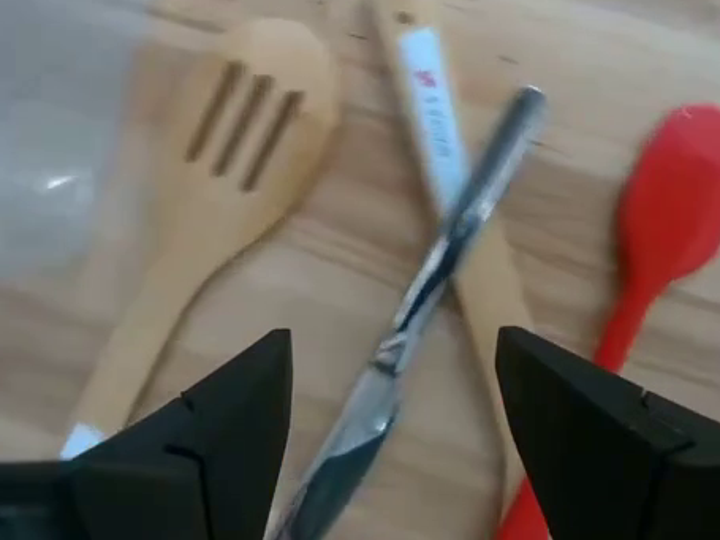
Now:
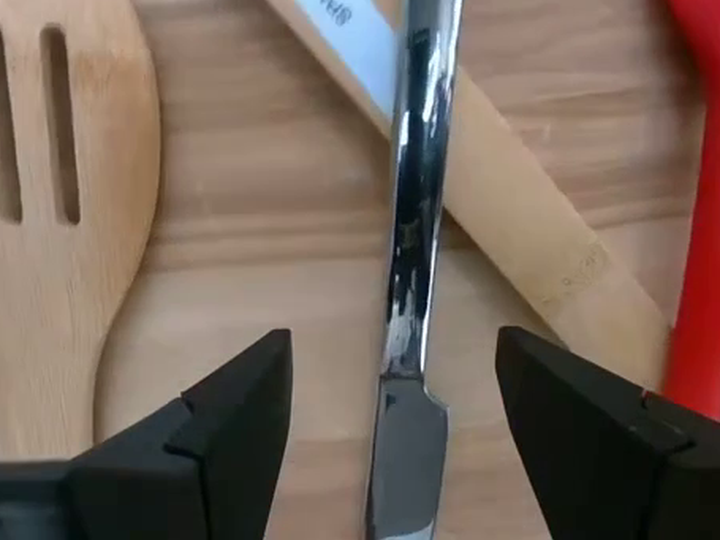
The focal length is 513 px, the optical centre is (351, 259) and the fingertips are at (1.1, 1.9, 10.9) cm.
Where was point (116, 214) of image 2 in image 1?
[270, 198]
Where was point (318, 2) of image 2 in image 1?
[434, 139]
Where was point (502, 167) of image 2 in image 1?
[495, 270]
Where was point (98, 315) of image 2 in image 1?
[231, 248]
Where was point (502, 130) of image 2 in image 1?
[504, 250]
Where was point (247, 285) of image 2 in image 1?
[318, 271]
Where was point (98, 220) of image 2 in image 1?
[259, 197]
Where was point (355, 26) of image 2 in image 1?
[449, 159]
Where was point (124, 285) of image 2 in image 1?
[251, 239]
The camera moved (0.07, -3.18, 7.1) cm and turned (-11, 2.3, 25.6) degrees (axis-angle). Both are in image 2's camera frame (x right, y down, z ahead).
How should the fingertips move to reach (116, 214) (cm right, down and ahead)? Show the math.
In image 1: (270, 198)
Lens distortion: small
With the camera's turn undone = (270, 198) rotated by (11, -2.3, -25.6) degrees = (205, 145)
Disparity in x = 205 - 116 = 89 px
Pixels from centre = 205 - 351 = -146 px
Depth = (focal length * move right - pixels from centre * move ahead) / disparity = (513 * 0.07 - (-146) * 7.1) / 89 = (35.91 - (-1036.6)) / 89 = 1072.51 / 89 = 12.1 cm
Right of the camera = (x - centre x) * depth / focal length = (116 - 351) * 12.1 / 513 = -5.5 cm
Down from the camera = (y - centre y) * depth / focal length = (214 - 259) * 12.1 / 513 = -1.1 cm
Offset = (right, down, depth) - fingertips = (-5.5, -1.1, 12.1) - (1.1, 1.9, 10.9) = (-6.6, -3.0, 1.2) cm
Between the fingers? no
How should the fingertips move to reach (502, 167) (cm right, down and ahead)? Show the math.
In image 1: (495, 270)
Lens distortion: small
With the camera's turn undone = (495, 270) rotated by (11, -2.3, -25.6) degrees = (446, 114)
Disparity in x = 446 - 502 = -56 px
Pixels from centre = 446 - 351 = 95 px
Depth = (focal length * move right - pixels from centre * move ahead) / disparity = (513 * 0.07 - 95 * 7.1) / (-56) = (35.91 - 674.5) / (-56) = -638.59 / (-56) = 11.4 cm
Right of the camera = (x - centre x) * depth / focal length = (502 - 351) * 11.4 / 513 = 3.4 cm
Down from the camera = (y - centre y) * depth / focal length = (167 - 259) * 11.4 / 513 = -2.0 cm
Offset = (right, down, depth) - fingertips = (3.4, -2.0, 11.4) - (1.1, 1.9, 10.9) = (2.3, -3.9, 0.5) cm
Between the fingers? no
